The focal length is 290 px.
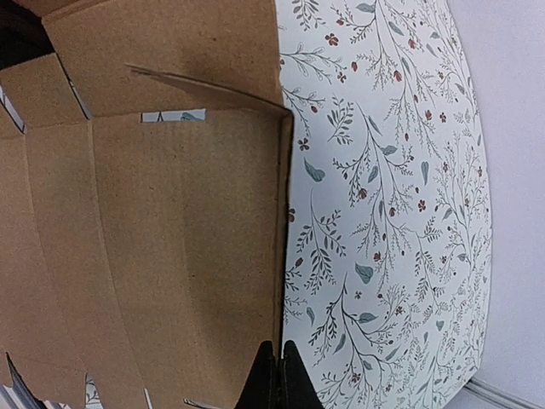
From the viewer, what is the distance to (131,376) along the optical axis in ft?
0.596

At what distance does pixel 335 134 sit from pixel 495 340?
61.3 cm

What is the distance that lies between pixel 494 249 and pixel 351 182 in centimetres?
41.1

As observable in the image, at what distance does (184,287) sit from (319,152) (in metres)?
0.180

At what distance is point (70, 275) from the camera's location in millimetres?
163

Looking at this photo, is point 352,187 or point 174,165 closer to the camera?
point 174,165

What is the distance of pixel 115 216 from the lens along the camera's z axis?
16.2cm

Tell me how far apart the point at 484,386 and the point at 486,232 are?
0.427 metres

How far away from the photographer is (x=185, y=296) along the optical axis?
0.568ft

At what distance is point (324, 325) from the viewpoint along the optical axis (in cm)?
29.4

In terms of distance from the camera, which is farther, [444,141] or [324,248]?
[444,141]

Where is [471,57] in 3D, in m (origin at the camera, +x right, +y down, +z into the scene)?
(0.360, -0.265, 0.399)

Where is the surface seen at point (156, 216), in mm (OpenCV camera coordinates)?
(-70, 8, 164)

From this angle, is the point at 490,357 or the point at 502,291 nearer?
the point at 502,291

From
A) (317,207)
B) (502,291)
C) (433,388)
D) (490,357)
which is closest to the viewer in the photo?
(317,207)

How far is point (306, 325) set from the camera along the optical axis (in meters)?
0.284

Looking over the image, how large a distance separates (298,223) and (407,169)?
0.167 meters

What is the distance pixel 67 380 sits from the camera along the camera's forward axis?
174mm

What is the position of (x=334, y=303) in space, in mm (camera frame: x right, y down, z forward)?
(65, 109, 297)

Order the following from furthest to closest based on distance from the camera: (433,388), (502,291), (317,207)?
(502,291) → (433,388) → (317,207)

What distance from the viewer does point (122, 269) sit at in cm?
16.9

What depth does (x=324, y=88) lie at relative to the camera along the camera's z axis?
279 millimetres
